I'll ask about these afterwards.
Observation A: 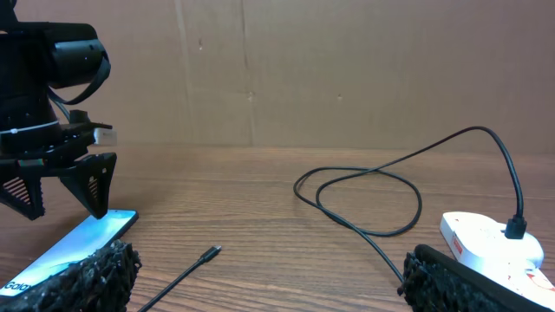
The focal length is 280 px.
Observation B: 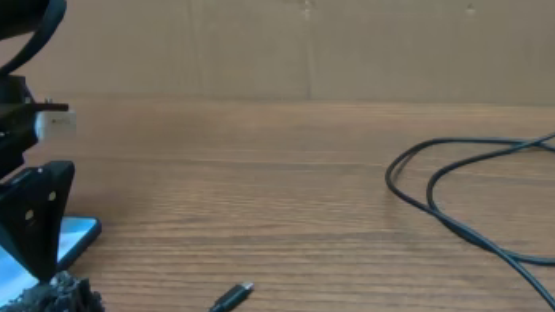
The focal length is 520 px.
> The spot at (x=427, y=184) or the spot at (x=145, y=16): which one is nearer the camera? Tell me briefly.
It looks like the spot at (x=427, y=184) is nearer.
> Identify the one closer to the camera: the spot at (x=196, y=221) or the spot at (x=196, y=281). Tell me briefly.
Looks like the spot at (x=196, y=281).
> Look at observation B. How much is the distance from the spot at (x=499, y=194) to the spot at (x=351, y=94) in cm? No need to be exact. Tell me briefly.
Best guess: 26 cm.
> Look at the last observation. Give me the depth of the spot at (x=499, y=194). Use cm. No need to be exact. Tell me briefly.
43 cm.
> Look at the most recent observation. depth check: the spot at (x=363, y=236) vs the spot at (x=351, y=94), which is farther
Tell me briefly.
The more distant is the spot at (x=351, y=94).
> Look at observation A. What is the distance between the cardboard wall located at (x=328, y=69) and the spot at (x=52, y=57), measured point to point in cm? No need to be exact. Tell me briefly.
roughly 44 cm
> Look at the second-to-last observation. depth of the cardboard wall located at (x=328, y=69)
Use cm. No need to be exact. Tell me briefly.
It's about 56 cm away.
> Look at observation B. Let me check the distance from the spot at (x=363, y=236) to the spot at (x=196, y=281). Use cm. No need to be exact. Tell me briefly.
Around 13 cm.
